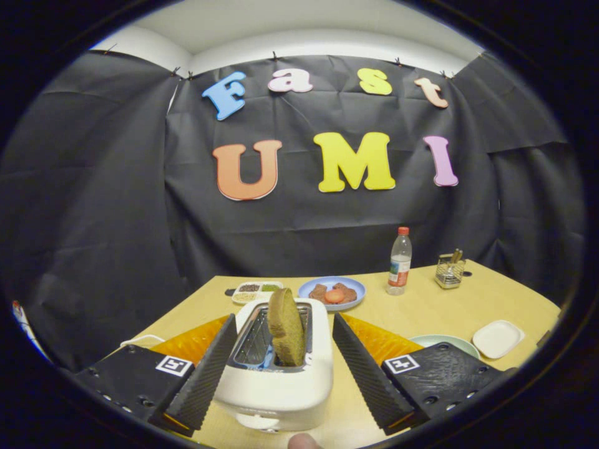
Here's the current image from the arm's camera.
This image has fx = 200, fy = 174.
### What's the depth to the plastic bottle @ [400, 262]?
Roughly 0.527 m

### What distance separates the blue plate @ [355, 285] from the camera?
Roughly 0.607 m

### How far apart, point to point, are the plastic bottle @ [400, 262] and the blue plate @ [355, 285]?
Roughly 0.172 m

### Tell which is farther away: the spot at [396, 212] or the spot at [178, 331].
The spot at [396, 212]

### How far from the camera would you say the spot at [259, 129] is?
Roughly 0.837 m

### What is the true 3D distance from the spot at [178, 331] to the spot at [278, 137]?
Roughly 0.925 m

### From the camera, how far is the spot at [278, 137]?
Roughly 0.840 m

